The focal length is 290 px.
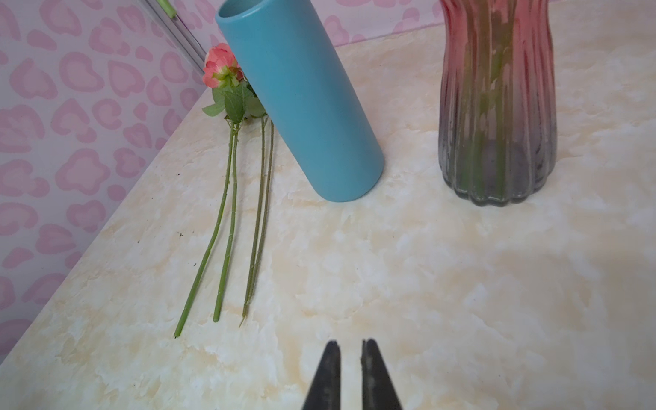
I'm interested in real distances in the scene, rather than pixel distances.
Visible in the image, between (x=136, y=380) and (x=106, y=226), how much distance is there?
334 millimetres

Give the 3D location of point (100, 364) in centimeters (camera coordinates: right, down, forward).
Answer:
(-29.1, 19.1, 40.1)

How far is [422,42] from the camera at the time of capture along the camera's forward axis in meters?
0.465

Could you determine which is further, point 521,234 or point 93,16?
point 93,16

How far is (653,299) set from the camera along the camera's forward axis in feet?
0.631

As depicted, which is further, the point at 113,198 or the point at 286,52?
the point at 113,198

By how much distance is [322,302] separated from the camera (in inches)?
12.08

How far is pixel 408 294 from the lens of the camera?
10.69 inches

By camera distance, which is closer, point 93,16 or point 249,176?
point 249,176

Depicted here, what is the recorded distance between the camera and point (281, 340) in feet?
1.000

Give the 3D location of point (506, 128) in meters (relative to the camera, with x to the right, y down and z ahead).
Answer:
(0.135, -0.054, 0.205)

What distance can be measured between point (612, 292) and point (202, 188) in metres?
0.537

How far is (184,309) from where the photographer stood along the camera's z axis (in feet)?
1.244

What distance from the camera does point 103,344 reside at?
0.418 metres

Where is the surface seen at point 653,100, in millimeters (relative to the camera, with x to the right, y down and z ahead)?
(322, -97, 257)

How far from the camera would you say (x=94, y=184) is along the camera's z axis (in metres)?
0.647

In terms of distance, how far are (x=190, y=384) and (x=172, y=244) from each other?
0.679ft

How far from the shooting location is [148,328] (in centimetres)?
39.7

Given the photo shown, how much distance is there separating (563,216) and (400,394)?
20.3 cm

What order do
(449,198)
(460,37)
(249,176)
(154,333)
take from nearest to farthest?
(460,37) < (449,198) < (154,333) < (249,176)

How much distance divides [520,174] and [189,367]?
38.5 centimetres

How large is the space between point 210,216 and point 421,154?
0.327 meters

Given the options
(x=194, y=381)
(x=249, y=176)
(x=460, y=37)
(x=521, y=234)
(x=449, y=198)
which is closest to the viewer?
(x=460, y=37)
